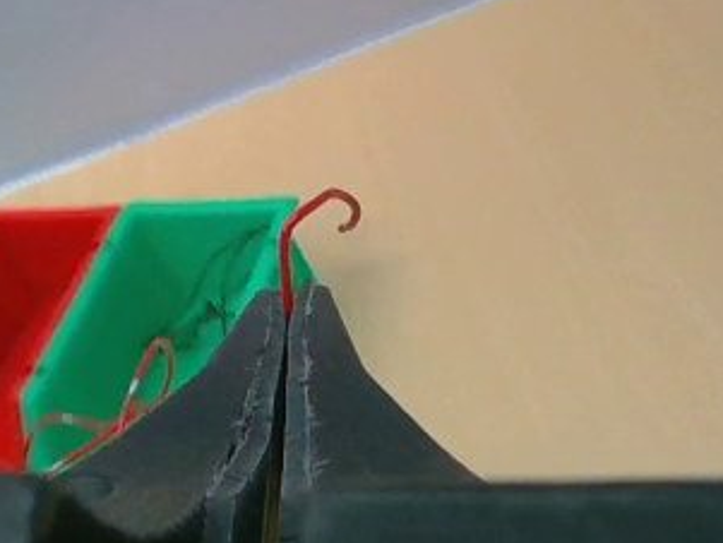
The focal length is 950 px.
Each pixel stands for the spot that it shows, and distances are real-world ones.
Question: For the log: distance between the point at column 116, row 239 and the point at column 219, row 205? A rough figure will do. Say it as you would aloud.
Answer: Seven centimetres.

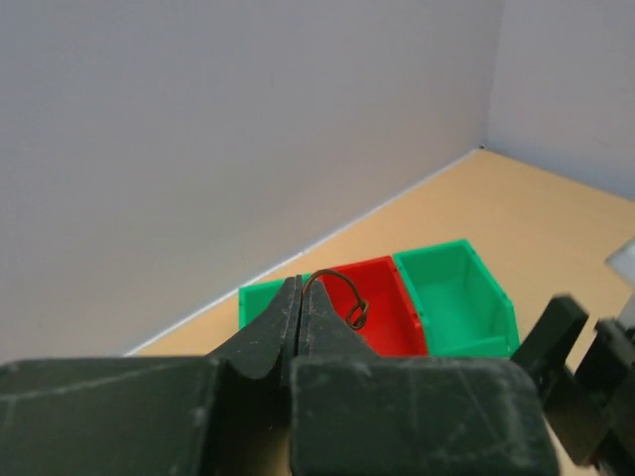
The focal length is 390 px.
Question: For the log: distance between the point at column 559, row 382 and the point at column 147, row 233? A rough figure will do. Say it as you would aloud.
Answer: Fifty-two centimetres.

